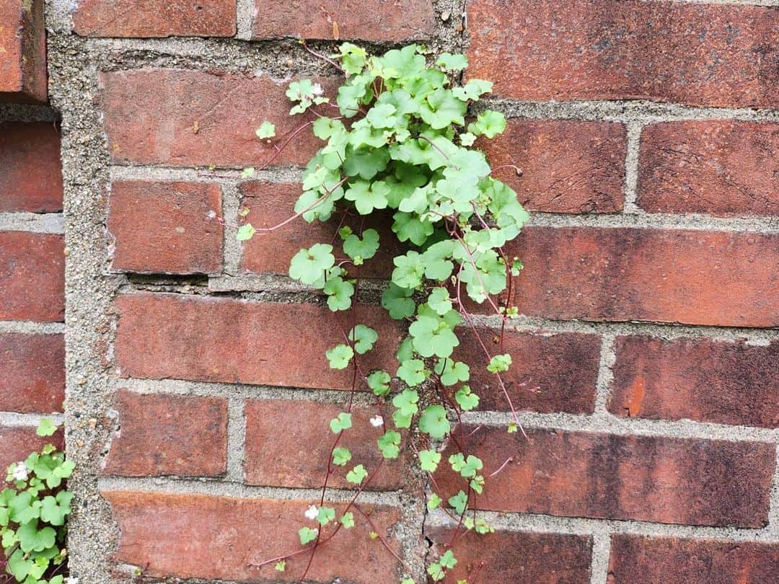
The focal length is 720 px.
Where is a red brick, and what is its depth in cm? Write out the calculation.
Position in the image: (621, 476)
Edges: (441, 467), (770, 486)
Apparent size = √((770 − 441)² + (486 − 467)²) = 330 px
Actual size ≈ 22.1 cm
Distance from the camera = focal length × actual size ÷ apparent size = 720 × 22.1 ÷ 330 = 48.2 cm
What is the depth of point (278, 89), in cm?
46.3
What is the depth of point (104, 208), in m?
0.472
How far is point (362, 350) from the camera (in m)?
0.464
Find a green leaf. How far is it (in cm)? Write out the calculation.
Position in the image: (432, 337)
Edges: (410, 325), (454, 347)
Apparent size = √((454 − 410)² + (347 − 325)²) = 49 px
Actual size ≈ 2.9 cm
Distance from the camera = focal length × actual size ÷ apparent size = 720 × 2.9 ÷ 49 = 42.6 cm
